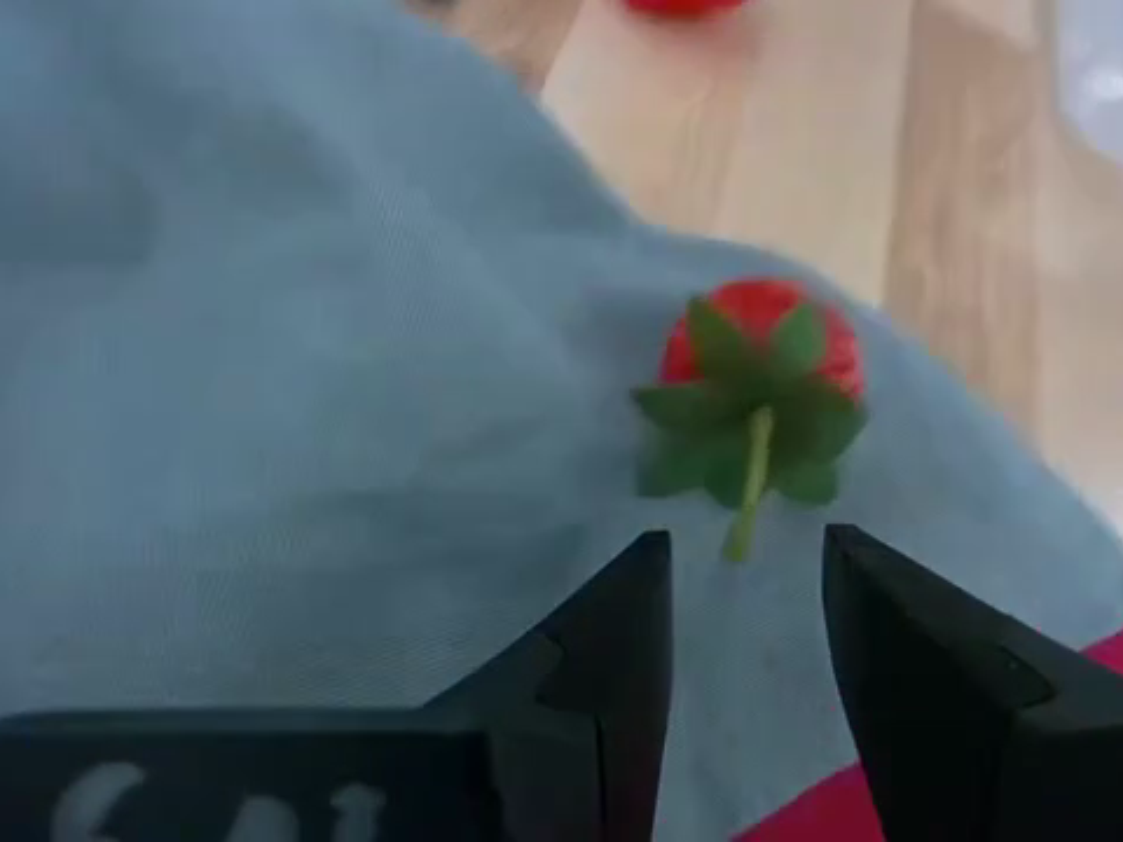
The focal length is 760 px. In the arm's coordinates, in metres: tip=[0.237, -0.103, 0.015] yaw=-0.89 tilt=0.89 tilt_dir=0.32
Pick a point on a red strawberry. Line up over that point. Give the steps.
Red strawberry: pixel (763, 375)
Going straight down, the gripper lands at: (705, 583)
Offset right in the image ≈ 0.001 m
Offset up in the image ≈ 0.029 m
Image right, in the arm's axes = (cos(yaw), sin(yaw)) = (cos(-0.89), sin(-0.89)) = (0.629, -0.777)
Image up, in the arm's axes = (-sin(yaw), cos(yaw)) = (0.777, 0.629)
Move = offset right × image right + offset up × image up = 0.001 × (0.629, -0.777) + 0.029 × (0.777, 0.629) = (0.023, 0.017) m
New position = tip + move = (0.237, -0.103) + (0.023, 0.017) = (0.260, -0.086) m
Length of the move = √(0.023² + 0.017²) = 0.029 m
Lined up already (within 0.02 m)? 0.029 ≥ 0.02, so no
